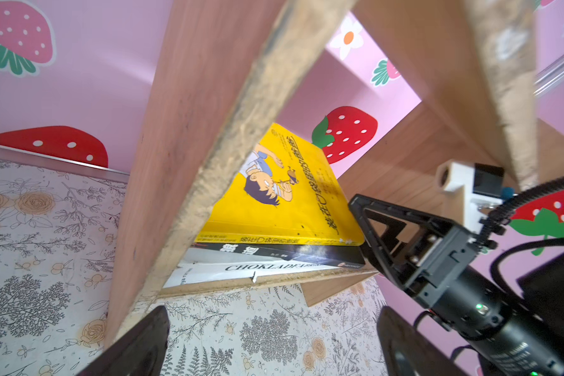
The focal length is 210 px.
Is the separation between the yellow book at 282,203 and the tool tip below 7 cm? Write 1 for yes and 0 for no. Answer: 0
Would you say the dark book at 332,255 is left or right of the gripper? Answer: Right.
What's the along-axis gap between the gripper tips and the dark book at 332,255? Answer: 4 in.
